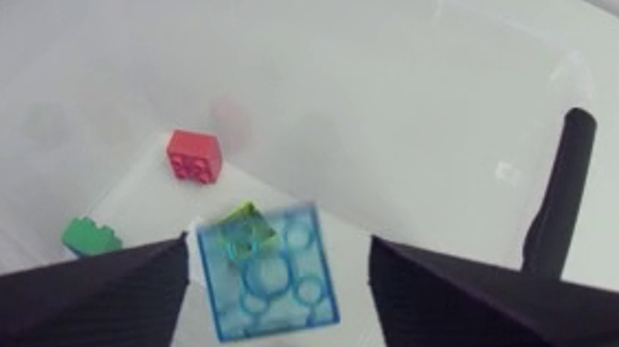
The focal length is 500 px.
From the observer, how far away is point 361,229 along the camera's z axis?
0.34m

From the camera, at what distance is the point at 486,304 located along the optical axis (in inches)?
2.64

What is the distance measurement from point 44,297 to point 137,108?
0.30 metres

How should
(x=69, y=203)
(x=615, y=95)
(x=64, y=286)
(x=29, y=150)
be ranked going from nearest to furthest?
(x=64, y=286) → (x=29, y=150) → (x=69, y=203) → (x=615, y=95)

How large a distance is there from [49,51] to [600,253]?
0.39m

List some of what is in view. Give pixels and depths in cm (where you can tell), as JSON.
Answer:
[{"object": "red brick", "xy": [192, 152], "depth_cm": 33.0}, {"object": "blue brick", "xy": [268, 280]}]

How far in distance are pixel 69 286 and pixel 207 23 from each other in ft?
0.72

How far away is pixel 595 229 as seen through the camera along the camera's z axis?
0.32 m

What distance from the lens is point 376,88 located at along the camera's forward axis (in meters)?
0.24

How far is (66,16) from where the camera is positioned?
25.9cm

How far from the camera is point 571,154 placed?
0.14 m

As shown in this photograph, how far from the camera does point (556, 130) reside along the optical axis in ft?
0.57

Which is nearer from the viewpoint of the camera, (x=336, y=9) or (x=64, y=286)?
(x=64, y=286)

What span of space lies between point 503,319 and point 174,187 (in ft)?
1.04

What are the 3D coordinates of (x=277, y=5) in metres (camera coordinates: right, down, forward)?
(-0.015, -0.082, 0.235)

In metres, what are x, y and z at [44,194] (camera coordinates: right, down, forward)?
(-0.172, 0.017, 0.295)

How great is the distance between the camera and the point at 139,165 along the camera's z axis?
0.36 metres

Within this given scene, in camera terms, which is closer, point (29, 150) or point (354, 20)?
point (354, 20)
